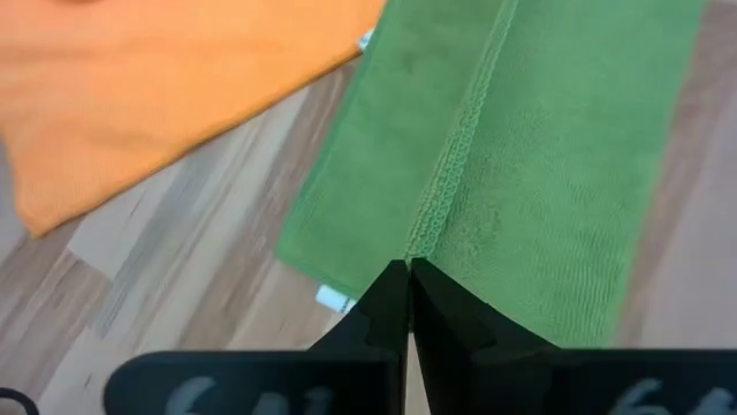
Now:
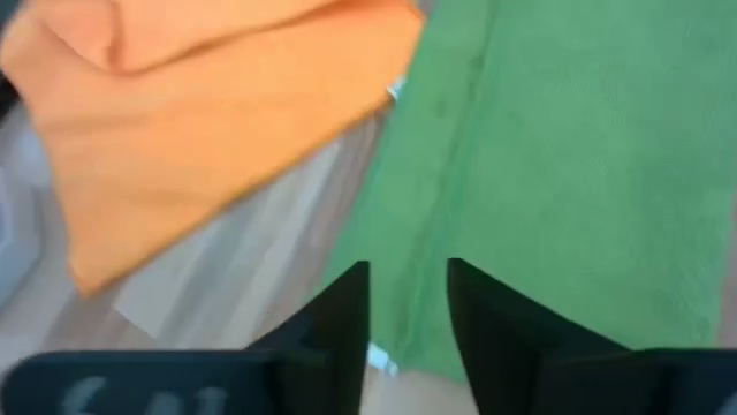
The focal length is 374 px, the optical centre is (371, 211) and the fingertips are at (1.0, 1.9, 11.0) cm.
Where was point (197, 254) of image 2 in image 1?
[156, 197]
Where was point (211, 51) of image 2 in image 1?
out of view
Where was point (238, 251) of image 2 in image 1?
[199, 196]
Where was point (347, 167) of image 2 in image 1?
[311, 119]
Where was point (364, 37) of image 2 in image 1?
out of view
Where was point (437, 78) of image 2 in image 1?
[406, 32]
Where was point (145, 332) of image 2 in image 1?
[102, 274]
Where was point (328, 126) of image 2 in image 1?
[296, 74]
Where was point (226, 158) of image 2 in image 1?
[186, 101]
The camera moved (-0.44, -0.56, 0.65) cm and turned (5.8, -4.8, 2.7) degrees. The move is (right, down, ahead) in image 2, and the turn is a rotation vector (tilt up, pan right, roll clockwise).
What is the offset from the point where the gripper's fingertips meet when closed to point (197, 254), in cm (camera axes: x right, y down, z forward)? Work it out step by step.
Match in image 1: (156, 197)
Lens distortion: small
Without the rotation = (156, 197) rotated by (-5.8, 4.8, -2.7) degrees = (196, 244)
Disparity in y = 244 - 254 = -10 px
Pixels from centre = 244 - 211 = 33 px
Depth = (focal length × move down - pixels from centre × move ahead) / disparity = (374 × (-0.56) - 33 × 0.65) / (-10) = (-209.44 - 21.45) / (-10) = -230.89 / (-10) = 23.1 cm
Right of the camera = (x - centre x) × depth / focal length = (197 - 371) × 23.1 / 374 = -10.7 cm
Down from the camera = (y - centre y) × depth / focal length = (254 - 211) × 23.1 / 374 = 2.7 cm
Offset = (right, down, depth) - fingertips = (-10.7, 2.7, 23.1) - (1.0, 1.9, 11.0) = (-11.7, 0.8, 12.1) cm
Is that point where the fingertips would close? no
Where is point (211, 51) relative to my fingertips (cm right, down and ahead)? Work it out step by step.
Match in image 1: out of view, so can't triangulate
Estimated depth ≈ 28.5 cm
Right of the camera ≈ -12.4 cm
Down from the camera ≈ -12.3 cm
Offset = (right, down, depth) - fingertips = (-12.4, -12.3, 28.5) - (1.0, 1.9, 11.0) = (-13.4, -14.2, 17.5) cm
Is that point where the fingertips would close? no
